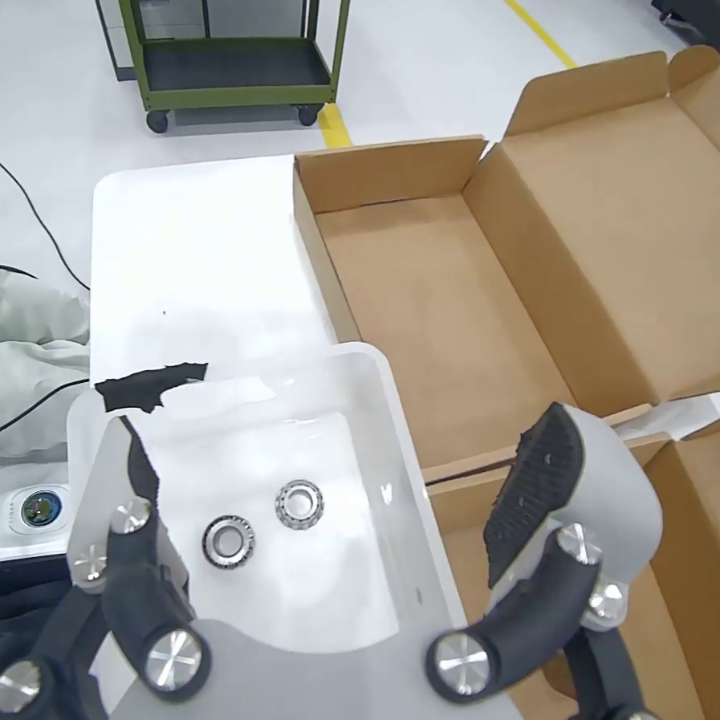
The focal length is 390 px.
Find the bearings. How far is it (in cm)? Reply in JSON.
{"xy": [228, 542], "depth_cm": 28.2}
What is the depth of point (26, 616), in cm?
53.1
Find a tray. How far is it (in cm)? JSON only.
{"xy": [372, 441], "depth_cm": 28.8}
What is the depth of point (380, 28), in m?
1.644
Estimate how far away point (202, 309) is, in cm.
36.3
